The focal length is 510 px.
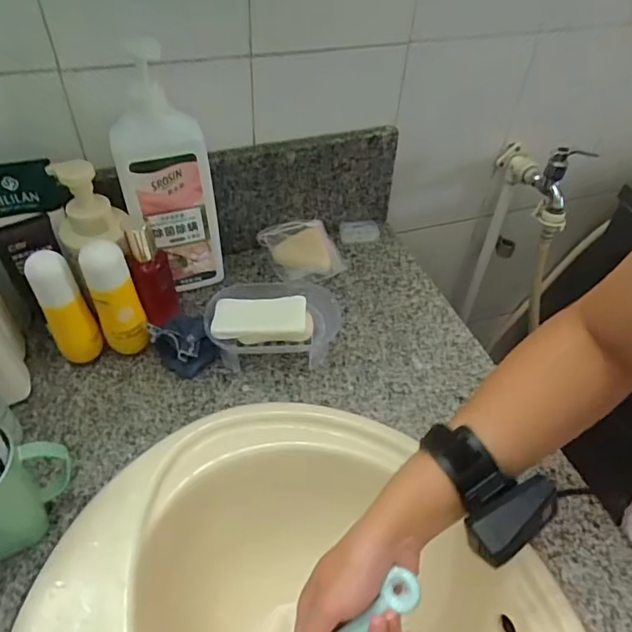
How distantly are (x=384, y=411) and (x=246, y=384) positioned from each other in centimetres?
15.8

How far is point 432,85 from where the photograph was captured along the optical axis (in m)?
0.741

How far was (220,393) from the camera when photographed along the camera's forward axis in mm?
571

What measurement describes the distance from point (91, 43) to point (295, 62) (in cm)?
23.1

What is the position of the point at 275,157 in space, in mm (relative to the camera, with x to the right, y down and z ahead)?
(-50, -197, 632)

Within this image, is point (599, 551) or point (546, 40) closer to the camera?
point (599, 551)

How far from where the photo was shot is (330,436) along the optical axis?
0.529 m

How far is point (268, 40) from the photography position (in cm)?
53.8

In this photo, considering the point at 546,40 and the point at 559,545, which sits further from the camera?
the point at 546,40

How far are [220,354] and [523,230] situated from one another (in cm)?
64.3

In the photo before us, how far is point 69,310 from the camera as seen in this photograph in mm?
529

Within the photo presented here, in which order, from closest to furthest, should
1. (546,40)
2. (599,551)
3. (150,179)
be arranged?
(599,551) → (150,179) → (546,40)

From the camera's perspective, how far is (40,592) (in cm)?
41.8

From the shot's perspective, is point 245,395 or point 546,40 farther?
point 546,40

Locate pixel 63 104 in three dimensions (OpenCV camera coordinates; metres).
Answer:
(-0.260, -0.218, 0.523)

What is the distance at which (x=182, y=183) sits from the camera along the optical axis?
559 mm

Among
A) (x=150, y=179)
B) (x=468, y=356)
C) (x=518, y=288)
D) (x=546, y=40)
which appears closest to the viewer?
(x=150, y=179)

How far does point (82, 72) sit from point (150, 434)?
1.218 feet

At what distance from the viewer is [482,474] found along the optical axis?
37.2 cm

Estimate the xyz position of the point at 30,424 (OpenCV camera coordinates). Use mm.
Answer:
(-299, 114, 533)

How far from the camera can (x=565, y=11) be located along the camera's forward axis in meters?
0.683

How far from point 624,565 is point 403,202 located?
53.0 cm

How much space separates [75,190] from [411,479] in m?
0.424
